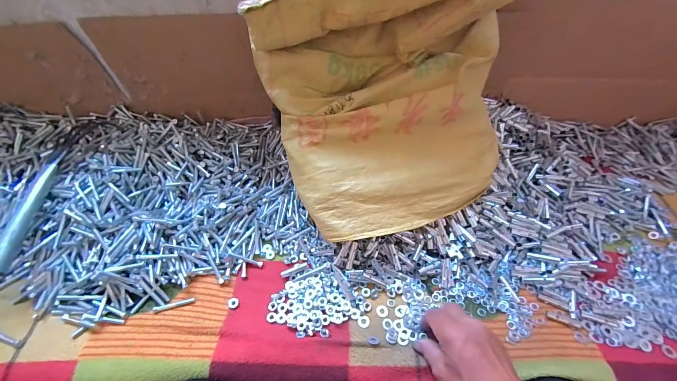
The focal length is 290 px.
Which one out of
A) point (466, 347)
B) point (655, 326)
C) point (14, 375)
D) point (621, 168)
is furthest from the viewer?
point (621, 168)

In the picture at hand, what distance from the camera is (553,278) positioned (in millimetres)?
447

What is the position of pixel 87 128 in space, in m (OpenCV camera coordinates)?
(-0.492, -0.121, 0.567)

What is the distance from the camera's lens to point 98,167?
0.493 metres

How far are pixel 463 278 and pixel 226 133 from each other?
0.528 meters

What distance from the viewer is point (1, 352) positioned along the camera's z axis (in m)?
0.427

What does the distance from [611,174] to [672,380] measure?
0.371m

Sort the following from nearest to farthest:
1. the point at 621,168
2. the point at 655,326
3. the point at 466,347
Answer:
the point at 466,347 → the point at 655,326 → the point at 621,168

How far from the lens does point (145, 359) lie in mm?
384

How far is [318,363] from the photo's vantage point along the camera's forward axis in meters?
0.387

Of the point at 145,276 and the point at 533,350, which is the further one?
the point at 145,276

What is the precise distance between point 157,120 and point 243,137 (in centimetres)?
17.9

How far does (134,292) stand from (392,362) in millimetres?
389

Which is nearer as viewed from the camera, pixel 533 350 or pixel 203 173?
pixel 533 350

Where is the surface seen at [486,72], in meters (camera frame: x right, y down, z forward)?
(0.238, -0.190, 0.466)

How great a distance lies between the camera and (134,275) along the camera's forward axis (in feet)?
1.443

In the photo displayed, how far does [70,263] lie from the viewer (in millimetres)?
439

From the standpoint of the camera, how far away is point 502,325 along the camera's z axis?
0.423 metres

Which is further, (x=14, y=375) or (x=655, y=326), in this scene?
(x=655, y=326)

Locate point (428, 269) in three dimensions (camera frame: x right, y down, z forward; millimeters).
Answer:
(144, 126, 462)

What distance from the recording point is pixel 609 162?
2.026 feet

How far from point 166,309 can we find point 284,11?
45.1 cm

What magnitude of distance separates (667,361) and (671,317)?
66 millimetres
